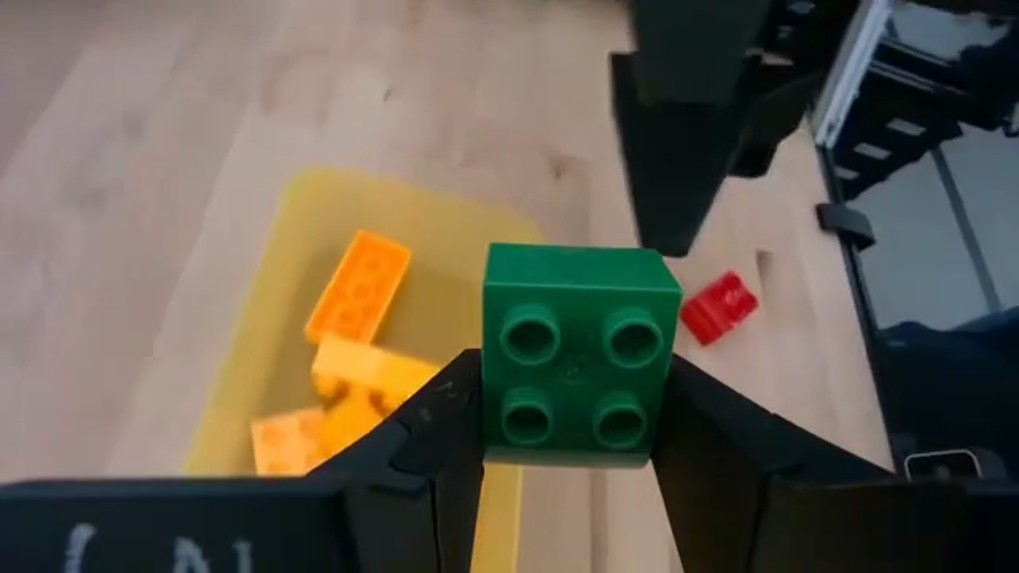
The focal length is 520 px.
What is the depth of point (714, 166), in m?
0.125
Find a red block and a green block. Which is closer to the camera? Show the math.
Red block: at (723, 303), depth ≈ 34.1 cm
Green block: at (581, 301), depth ≈ 8.2 cm
Depths: 8.2 < 34.1
Answer: green block
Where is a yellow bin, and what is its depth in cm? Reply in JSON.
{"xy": [338, 201], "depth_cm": 26.3}
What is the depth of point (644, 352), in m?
0.086
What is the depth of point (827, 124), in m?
0.484
